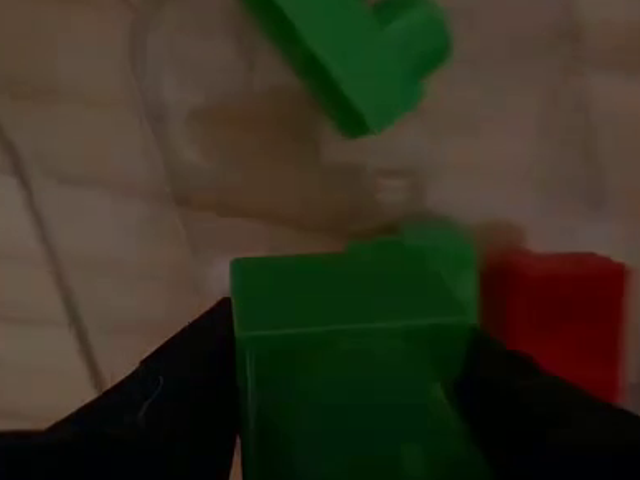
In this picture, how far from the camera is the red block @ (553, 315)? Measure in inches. 6.4in
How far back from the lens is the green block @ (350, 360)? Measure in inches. 3.0in
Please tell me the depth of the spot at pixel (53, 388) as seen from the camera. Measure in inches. 7.7in
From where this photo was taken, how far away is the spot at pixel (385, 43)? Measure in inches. 5.9in
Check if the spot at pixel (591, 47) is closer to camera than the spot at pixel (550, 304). No
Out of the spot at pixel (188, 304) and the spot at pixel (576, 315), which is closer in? The spot at pixel (576, 315)
